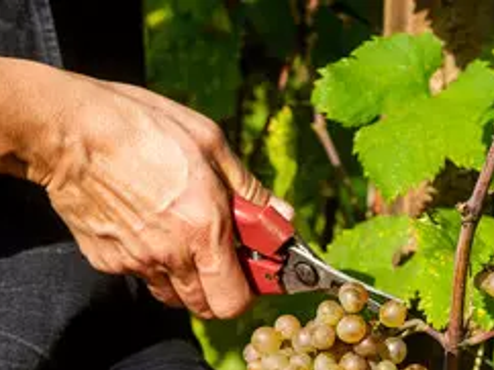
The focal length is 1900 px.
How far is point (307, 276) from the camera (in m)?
1.188
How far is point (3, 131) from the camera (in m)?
1.137
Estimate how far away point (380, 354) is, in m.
1.141
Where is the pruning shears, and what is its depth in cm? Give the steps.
Position in the image: (284, 256)
Endpoints: (235, 223), (376, 309)
Apparent size = sqrt((376 - 235)^2 + (309 - 223)^2) = 165 px
True size: about 10.3 cm
Depth = focal length * true size / apparent size = 1900 * 10.3 / 165 = 118.6 cm
